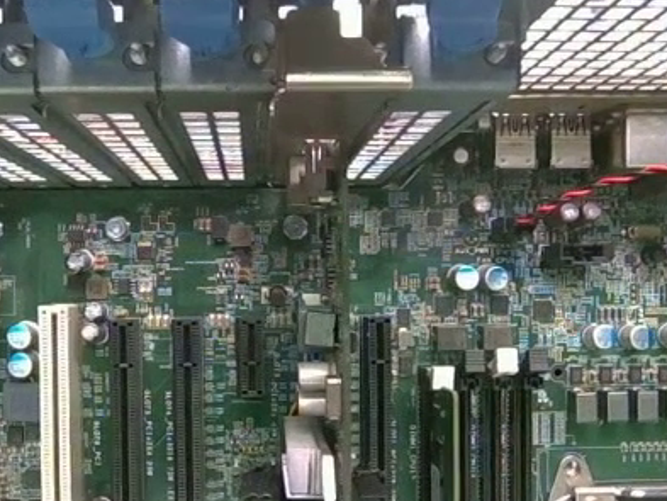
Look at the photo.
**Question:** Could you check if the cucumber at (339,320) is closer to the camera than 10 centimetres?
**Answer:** I don't see a cucumber.

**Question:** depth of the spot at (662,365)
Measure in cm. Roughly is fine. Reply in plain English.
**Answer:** It's about 23 centimetres away.

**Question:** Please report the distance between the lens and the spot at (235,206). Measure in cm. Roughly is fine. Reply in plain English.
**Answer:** It's 22 centimetres away.

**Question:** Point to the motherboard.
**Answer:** (160,264)

